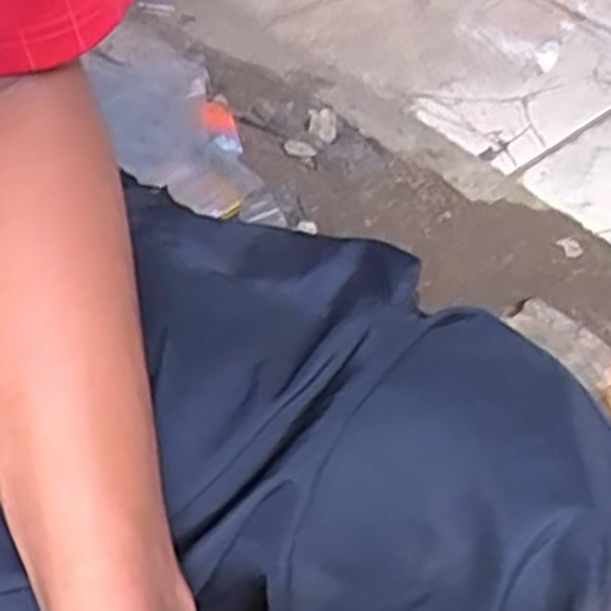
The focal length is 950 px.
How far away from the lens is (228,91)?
1.133 m

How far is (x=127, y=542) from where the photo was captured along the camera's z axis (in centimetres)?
34.7

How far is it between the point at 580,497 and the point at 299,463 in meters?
0.130

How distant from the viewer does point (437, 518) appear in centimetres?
43.3

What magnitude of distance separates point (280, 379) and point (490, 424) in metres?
0.099

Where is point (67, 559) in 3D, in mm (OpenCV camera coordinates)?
(-87, 92, 344)

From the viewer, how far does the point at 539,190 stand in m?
1.086

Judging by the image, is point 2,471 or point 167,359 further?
point 167,359

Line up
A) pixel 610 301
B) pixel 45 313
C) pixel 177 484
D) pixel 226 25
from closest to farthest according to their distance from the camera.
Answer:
pixel 45 313 < pixel 177 484 < pixel 610 301 < pixel 226 25

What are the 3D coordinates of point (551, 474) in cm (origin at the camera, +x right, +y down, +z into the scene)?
(10.9, 7.5, 43.6)

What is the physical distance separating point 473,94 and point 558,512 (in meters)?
0.828

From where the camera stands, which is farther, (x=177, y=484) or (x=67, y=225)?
(x=177, y=484)

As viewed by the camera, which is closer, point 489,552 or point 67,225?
point 67,225

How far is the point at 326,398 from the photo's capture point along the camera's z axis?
1.357 ft

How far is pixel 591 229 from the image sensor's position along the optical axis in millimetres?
1049

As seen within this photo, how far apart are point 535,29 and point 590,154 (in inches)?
11.68

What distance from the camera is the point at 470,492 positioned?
43.0 centimetres

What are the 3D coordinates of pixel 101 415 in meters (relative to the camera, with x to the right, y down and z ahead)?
(-0.077, 0.041, 0.356)

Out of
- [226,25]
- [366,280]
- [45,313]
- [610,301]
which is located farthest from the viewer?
[226,25]

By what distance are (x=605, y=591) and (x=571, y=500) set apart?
1.67 inches

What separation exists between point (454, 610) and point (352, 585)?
1.97 inches

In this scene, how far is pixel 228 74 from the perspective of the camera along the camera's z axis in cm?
114.6

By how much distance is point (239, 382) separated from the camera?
0.416m
